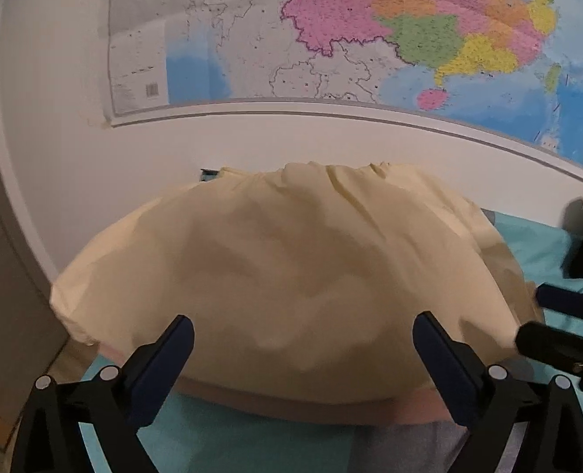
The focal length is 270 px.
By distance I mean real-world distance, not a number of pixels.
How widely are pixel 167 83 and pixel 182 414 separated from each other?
0.424 meters

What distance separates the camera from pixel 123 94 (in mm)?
362

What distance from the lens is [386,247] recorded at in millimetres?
165

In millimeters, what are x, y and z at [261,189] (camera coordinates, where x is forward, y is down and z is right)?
(258, -45, -29)

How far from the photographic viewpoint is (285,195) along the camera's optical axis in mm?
238

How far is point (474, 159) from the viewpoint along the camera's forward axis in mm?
294

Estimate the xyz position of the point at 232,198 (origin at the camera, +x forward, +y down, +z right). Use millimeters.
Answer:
(251, -36, -56)

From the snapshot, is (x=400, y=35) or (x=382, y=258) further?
(x=400, y=35)

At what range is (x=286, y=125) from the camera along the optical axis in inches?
13.44

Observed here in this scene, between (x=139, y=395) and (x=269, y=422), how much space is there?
130mm

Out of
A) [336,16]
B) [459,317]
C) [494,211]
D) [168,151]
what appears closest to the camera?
[459,317]

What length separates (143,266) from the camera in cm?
20.1

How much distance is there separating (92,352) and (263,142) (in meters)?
0.332

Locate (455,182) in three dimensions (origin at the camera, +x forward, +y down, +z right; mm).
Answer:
(320, -75, 225)

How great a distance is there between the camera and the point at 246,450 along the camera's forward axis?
0.141 meters

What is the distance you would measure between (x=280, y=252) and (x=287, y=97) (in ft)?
0.764

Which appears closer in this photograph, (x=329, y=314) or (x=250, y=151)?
(x=329, y=314)

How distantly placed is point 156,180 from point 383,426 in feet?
1.607

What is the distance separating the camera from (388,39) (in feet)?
0.789

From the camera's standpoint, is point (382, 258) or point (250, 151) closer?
point (382, 258)

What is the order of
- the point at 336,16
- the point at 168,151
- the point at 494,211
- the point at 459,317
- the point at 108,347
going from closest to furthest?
the point at 459,317, the point at 108,347, the point at 336,16, the point at 494,211, the point at 168,151

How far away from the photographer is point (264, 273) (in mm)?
174

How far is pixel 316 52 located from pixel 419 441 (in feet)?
1.319
